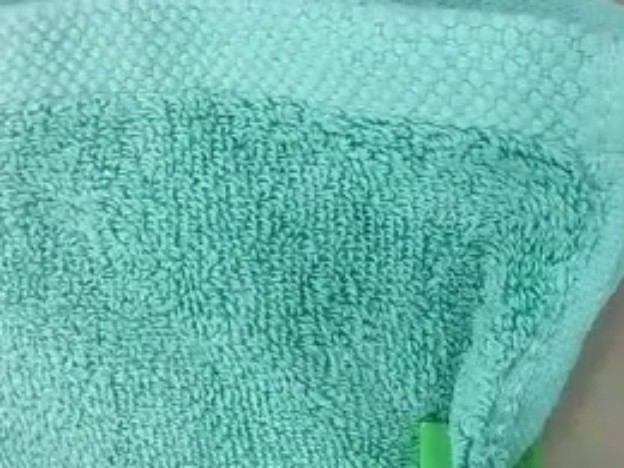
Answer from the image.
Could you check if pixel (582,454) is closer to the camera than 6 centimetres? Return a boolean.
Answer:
False
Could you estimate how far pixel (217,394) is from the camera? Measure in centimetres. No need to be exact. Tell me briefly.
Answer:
In this image, the depth of pixel (217,394) is roughly 16 centimetres.
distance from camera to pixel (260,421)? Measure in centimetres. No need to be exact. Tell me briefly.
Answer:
In this image, the depth of pixel (260,421) is roughly 16 centimetres.
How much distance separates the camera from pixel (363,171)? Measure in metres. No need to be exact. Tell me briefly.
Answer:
In this image, the depth of pixel (363,171) is roughly 0.14 metres.
